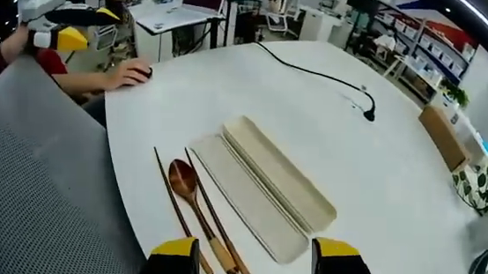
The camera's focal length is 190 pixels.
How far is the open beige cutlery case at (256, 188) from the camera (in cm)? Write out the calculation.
Physical size ≈ 11.5 cm
Edge pixels: (233, 209), (290, 161)
Apparent size = √((290 - 233)² + (209 - 161)²) = 75 px
Distance from the camera = focal length × physical size / apparent size = 190 × 11.5 / 75 = 29.1 cm
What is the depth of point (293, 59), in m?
0.626
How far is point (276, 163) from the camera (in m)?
0.300
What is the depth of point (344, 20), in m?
2.884
